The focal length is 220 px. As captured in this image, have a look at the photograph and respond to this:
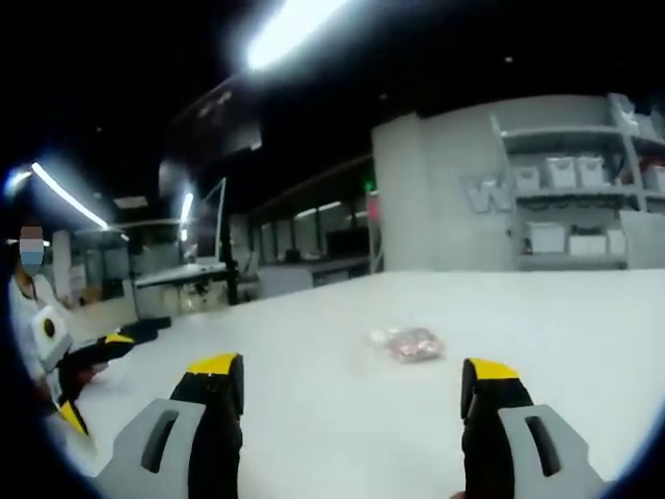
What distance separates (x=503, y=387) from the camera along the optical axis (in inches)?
2.51

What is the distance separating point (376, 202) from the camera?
10.307 ft

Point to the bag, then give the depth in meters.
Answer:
(408, 342), 0.273 meters

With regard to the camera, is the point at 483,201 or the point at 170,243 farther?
the point at 170,243

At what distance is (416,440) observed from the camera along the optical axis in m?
0.124

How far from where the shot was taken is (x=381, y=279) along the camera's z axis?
96.4cm

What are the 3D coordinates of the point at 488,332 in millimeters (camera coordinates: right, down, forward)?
(232, 125, 294)

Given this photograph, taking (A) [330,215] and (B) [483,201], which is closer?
(B) [483,201]

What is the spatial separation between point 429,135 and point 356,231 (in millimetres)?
1870

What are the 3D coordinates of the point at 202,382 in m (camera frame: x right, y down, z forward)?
(-0.059, 0.050, 0.063)

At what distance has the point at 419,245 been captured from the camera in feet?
9.296

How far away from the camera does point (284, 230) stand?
4.681 m

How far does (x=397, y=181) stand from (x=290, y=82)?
1980 millimetres

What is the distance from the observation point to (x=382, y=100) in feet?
8.164

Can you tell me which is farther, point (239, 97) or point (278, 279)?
point (278, 279)

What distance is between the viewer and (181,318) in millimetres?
460

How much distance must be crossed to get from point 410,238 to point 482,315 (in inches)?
102.73

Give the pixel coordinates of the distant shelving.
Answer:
(582, 198)

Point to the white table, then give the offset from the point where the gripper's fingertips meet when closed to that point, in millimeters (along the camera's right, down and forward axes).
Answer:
[343, 416], offset (-16, 94, 39)

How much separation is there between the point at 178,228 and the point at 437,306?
487.2 cm
